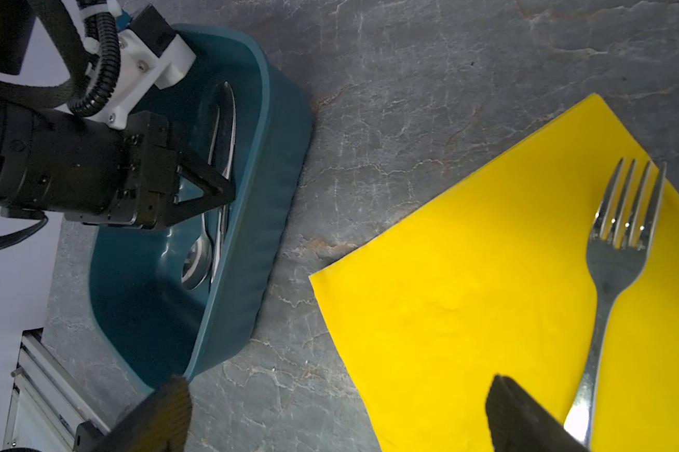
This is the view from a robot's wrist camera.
If the dark teal oval plastic tray near (171,330) were pushed sideways toward the image's nearest edge, would it go right or left?

Left

With 12 o'clock as straight ahead, which is closer to the direction of the silver fork near (618,254) for a viewer in front of the camera looking back at it: 9 o'clock or 3 o'clock?

9 o'clock

When the bright yellow paper napkin near (462,300) is dragged toward the photo's centre, which side of it trails, left or right?

Right

